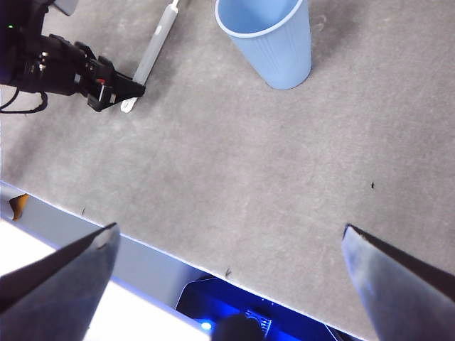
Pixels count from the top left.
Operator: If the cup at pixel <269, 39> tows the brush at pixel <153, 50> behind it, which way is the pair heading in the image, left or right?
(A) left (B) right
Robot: B
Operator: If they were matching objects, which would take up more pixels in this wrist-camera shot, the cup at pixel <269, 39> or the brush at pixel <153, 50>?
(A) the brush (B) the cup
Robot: B
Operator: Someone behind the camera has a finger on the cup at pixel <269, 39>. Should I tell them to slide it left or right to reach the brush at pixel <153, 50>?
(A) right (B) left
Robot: B
